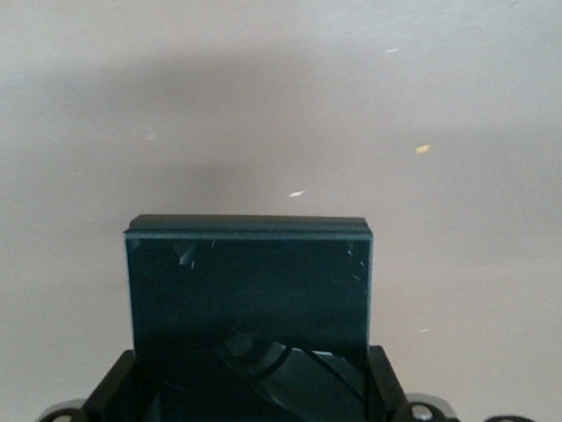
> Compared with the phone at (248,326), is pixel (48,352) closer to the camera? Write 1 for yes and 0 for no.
0
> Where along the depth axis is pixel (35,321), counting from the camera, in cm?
34.2 centimetres.
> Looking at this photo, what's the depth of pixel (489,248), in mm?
297 millimetres.
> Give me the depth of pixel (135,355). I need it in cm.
13.6 centimetres.
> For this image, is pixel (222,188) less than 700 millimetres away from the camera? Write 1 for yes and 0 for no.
1
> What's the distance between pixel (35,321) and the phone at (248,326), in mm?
283 millimetres.
